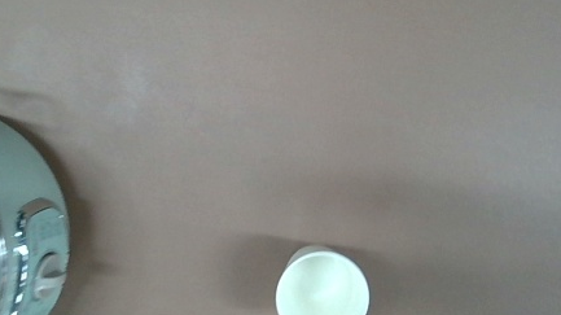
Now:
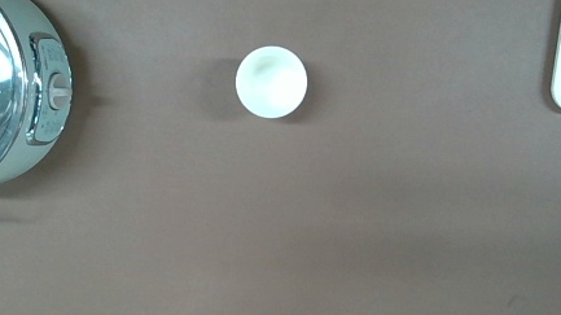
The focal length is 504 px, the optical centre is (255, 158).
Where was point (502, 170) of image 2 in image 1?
out of view
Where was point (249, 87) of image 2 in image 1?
[293, 300]
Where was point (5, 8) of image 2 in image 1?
out of view
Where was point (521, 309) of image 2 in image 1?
out of view
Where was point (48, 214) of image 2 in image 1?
out of view
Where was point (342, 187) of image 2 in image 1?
out of view
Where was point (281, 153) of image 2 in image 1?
out of view
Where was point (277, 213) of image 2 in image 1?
out of view
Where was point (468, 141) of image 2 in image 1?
out of view
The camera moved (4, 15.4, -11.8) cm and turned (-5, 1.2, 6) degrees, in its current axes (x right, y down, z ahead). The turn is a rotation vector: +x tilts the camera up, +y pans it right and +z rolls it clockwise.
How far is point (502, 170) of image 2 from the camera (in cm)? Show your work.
Same point in image 1: out of view, so can't triangulate
Depth ≈ 63.8 cm
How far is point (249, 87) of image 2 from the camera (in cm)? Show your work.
Same point in image 1: (293, 300)
Lens distortion: small
With the camera's turn undone = (293, 300) rotated by (5, -1.2, -6) degrees = (294, 249)
Parallax in y = 249 − 87 = 162 px
Pixels from centre = 249 − 158 = 91 px
Depth = (focal length × move down − pixels from centre × move ahead) / parallax = (504 × 15.4 − 91 × (-11.8)) / 162 = (7761.6 − (-1073.8)) / 162 = 8835.4 / 162 = 54.5 cm
